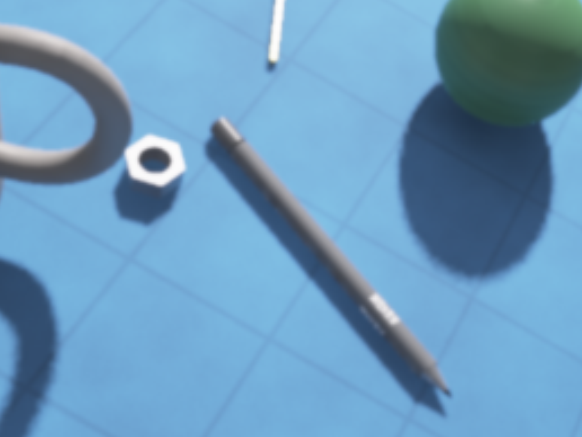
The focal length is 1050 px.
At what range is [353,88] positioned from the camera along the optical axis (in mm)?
377

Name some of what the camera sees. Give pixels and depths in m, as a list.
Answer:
- pen (328, 253): 0.333 m
- nut (159, 154): 0.345 m
- ball (513, 46): 0.335 m

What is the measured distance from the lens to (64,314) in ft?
1.040

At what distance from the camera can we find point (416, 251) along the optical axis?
0.347 meters

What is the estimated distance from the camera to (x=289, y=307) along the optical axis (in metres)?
0.329

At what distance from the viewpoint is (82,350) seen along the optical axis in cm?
31.2

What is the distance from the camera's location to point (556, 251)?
0.356m

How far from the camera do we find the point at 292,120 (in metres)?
0.365
